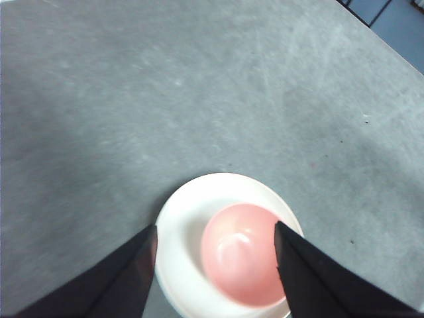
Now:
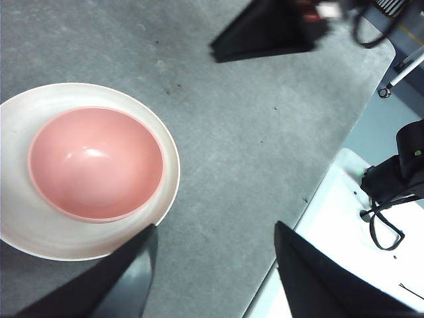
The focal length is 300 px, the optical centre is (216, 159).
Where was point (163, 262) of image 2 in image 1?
out of view
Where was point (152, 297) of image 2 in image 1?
out of view
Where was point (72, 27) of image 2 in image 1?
[152, 156]
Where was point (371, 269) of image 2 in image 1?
out of view
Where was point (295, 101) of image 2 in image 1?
[375, 231]
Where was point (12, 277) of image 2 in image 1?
out of view
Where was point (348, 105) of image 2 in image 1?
out of view
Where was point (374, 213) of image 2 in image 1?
out of view
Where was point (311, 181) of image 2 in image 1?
out of view
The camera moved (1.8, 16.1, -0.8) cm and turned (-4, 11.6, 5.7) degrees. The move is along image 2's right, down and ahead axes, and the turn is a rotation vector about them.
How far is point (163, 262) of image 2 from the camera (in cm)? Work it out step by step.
Match in image 1: out of view, so can't triangulate
Estimated depth ≈ 32.0 cm
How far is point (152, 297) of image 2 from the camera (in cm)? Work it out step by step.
Match in image 1: out of view, so can't triangulate
Estimated depth ≈ 30.1 cm
